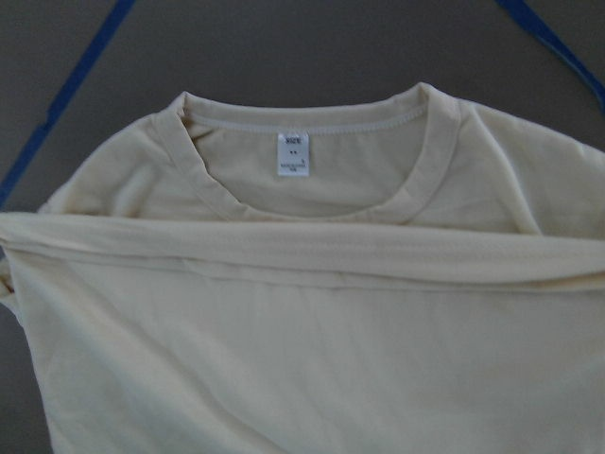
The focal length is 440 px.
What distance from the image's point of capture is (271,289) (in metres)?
0.306

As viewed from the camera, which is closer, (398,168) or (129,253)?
(398,168)

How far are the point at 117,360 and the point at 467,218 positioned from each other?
284 millimetres

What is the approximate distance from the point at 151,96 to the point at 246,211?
10.0cm

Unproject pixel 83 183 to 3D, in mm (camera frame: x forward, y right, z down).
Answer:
(317, -160, -31)

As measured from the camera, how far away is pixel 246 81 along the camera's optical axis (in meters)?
0.280

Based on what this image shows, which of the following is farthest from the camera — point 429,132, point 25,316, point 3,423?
point 3,423

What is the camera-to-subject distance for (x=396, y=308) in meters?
0.293

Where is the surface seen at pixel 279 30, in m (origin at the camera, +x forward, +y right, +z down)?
(0.269, -0.015, -0.120)

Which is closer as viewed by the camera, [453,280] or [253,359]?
[453,280]

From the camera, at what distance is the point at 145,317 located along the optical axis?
0.333 metres

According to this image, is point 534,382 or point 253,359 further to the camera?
point 253,359

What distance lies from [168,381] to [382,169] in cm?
23.0

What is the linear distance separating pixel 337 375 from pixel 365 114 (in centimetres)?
18.0

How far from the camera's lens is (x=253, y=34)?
27.3 centimetres

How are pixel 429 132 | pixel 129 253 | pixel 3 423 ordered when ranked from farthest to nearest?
1. pixel 3 423
2. pixel 129 253
3. pixel 429 132

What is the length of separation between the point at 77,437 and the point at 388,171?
34.4 centimetres

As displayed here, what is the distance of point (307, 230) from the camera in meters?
0.292

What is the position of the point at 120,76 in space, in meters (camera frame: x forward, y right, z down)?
(0.296, -0.124, -0.101)

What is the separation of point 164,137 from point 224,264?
3.77 inches

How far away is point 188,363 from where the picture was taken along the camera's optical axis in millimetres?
333

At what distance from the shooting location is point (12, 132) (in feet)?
1.062

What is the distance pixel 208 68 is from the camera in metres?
0.283
